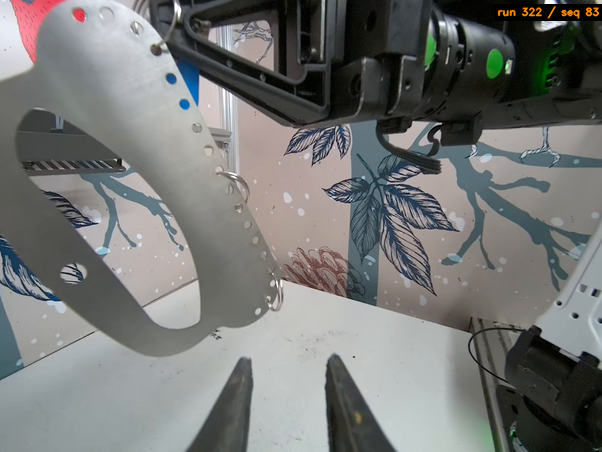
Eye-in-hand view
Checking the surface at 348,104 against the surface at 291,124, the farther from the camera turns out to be the surface at 291,124.
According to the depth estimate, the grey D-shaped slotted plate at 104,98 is 3.8 inches from the camera.
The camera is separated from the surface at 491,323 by 24.0 inches.
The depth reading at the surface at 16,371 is 16.7 inches.
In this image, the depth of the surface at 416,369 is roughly 18.7 inches.
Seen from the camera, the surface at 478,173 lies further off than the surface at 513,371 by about 9.3 inches.
